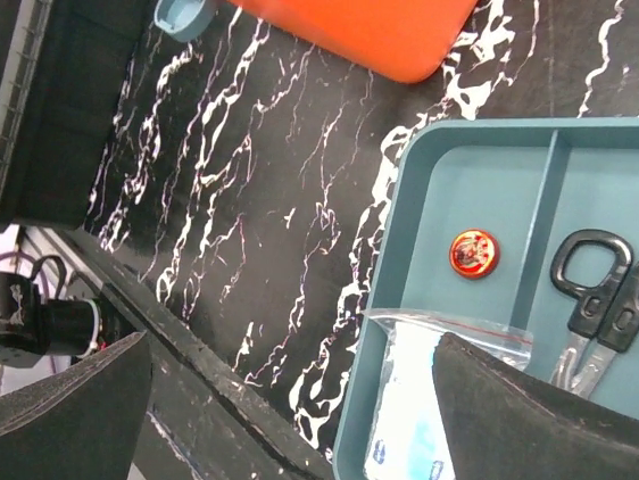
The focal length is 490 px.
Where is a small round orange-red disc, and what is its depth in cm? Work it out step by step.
Pixel: (475, 253)
Edge pixels: (449, 254), (498, 254)
Size in pixels = 498 − 449 = 49 px
Real size ≈ 2.6 cm
Depth = focal length × real size / size in pixels = 490 × 2.6 / 49 = 26.0 cm
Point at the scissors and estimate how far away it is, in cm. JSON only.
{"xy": [610, 315], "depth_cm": 22.0}
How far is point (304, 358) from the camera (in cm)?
34.7
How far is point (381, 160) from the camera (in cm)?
31.9
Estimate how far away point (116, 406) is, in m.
0.12
